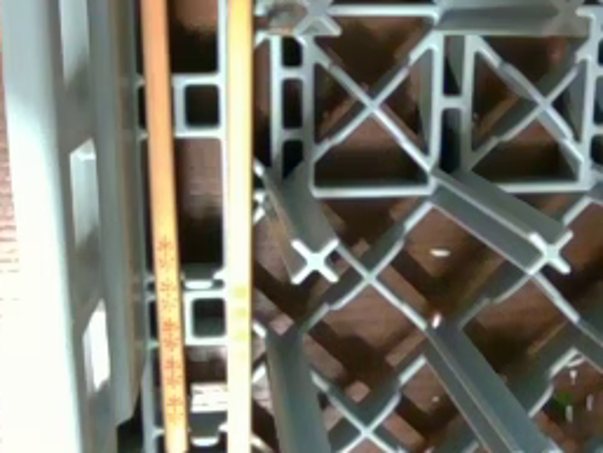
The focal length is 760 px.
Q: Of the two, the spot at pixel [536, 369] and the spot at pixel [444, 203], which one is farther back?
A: the spot at pixel [536, 369]
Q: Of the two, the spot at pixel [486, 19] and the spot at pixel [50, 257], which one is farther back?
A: the spot at pixel [486, 19]
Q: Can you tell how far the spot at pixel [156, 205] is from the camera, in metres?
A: approximately 0.226 m
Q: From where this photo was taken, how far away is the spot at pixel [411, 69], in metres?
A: approximately 0.235 m
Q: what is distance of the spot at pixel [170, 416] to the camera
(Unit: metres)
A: approximately 0.243 m
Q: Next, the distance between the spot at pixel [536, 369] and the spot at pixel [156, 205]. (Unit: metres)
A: approximately 0.142 m
